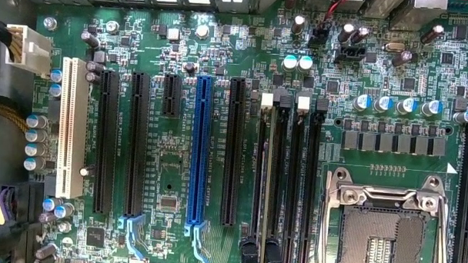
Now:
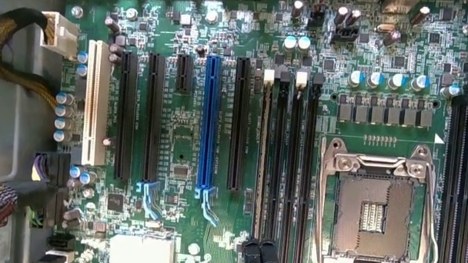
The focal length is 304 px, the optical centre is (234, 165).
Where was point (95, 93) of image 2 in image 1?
[71, 117]
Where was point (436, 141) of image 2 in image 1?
[449, 170]
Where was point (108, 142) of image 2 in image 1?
[86, 172]
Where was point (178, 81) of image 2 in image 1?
[165, 104]
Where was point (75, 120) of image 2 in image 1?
[48, 145]
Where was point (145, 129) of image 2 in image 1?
[128, 156]
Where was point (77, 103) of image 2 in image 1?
[51, 126]
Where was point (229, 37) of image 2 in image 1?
[222, 54]
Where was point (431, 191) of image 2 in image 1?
[444, 225]
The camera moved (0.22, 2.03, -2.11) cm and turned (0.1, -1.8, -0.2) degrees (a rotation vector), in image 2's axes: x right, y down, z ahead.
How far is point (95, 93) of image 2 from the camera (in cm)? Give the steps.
Same point in image 1: (71, 117)
Lens distortion: small
Corrected for the turn = (71, 117) rotated by (-0.1, 1.8, 0.2) degrees = (83, 118)
Shift in y = 118 - 93 = 25 px
Pixels from centre = 118 - 165 = -47 px
Depth = (focal length * move down - pixels from centre * move ahead) / shift = (304 * 2.03 - (-47) * (-2.11)) / 25 = (617.12 - 99.17) / 25 = 517.95 / 25 = 20.7 cm
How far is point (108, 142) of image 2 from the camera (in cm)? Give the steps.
Same point in image 1: (86, 172)
Lens distortion: small
Corrected for the turn = (86, 172) rotated by (-0.1, 1.8, 0.2) degrees = (98, 172)
Shift in y = 172 - 142 = 30 px
Pixels from centre = 172 - 165 = 7 px
Depth = (focal length * move down - pixels from centre * move ahead) / shift = (304 * 2.03 - 7 * (-2.11)) / 30 = (617.12 - (-14.77)) / 30 = 631.89 / 30 = 21.1 cm
